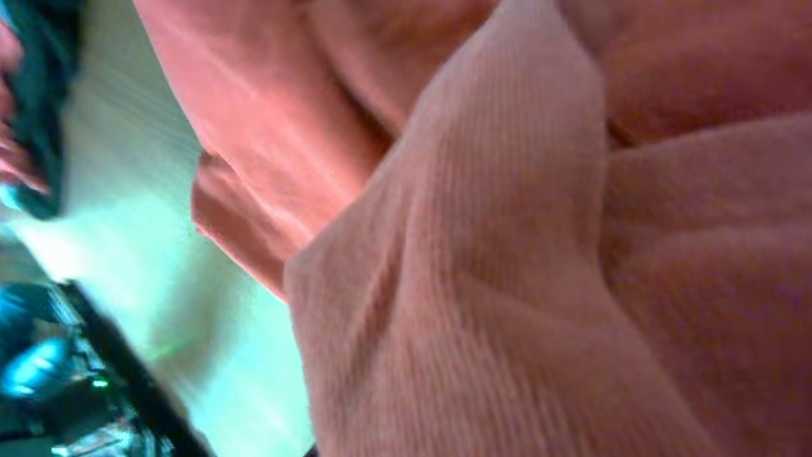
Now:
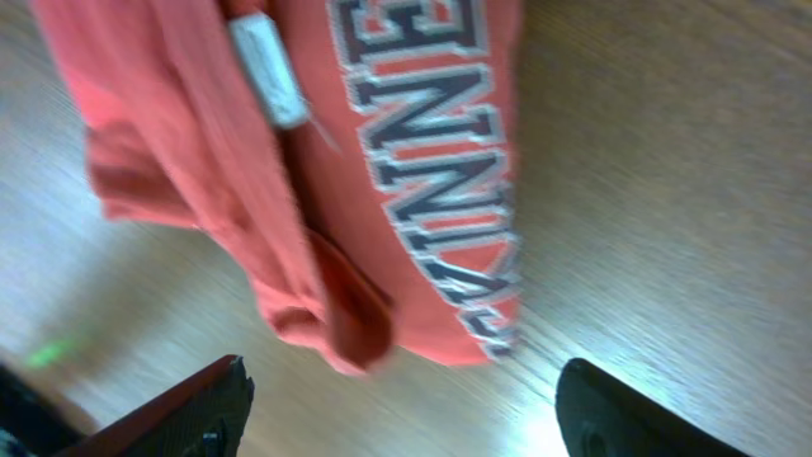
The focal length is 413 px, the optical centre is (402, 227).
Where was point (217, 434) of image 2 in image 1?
on the gripper
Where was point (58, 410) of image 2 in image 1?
[165, 396]
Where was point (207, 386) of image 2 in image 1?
on the gripper
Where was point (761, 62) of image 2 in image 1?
out of view
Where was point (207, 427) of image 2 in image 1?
on the gripper
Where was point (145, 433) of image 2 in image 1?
on the gripper
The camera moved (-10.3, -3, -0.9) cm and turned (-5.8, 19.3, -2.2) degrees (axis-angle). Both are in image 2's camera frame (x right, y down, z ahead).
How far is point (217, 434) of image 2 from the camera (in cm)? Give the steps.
Same point in image 1: it moves with the camera, so can't triangulate
Estimated depth ≈ 8.1 cm
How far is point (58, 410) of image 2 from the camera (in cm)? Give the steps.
Same point in image 1: (165, 396)
Lens distortion: small
With the camera's turn undone = (165, 396) rotated by (5.8, -19.3, 2.2) degrees = (-66, 379)
Shift in x = -66 − 58 = -124 px
Pixels from centre = -66 − 402 = -468 px
Depth = (focal length × move right − pixels from centre × move ahead) / shift = (413 × (-10.3) − (-468) × (-0.9)) / (-124) = (-4253.9 − 421.2) / (-124) = -4675.1 / (-124) = 37.7 cm
